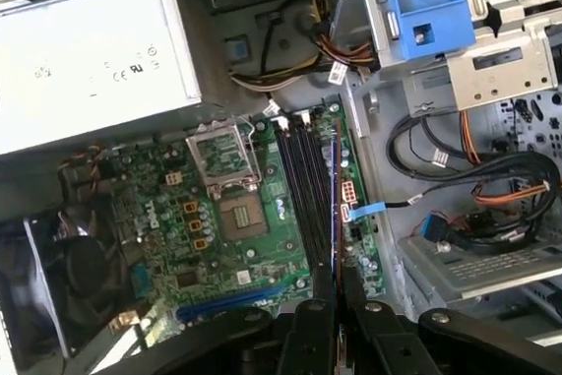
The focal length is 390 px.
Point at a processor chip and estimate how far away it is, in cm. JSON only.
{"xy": [242, 215], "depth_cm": 37.4}
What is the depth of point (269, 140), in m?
0.37
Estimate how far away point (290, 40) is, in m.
0.38
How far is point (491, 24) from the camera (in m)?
0.22
